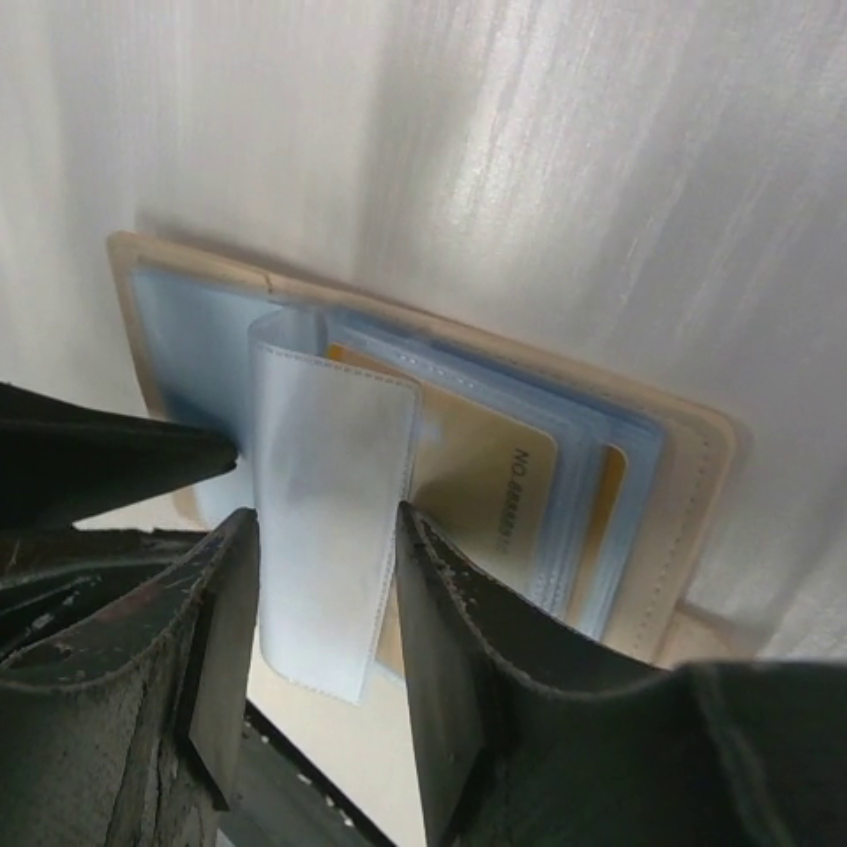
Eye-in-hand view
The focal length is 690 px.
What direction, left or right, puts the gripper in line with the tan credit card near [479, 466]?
right
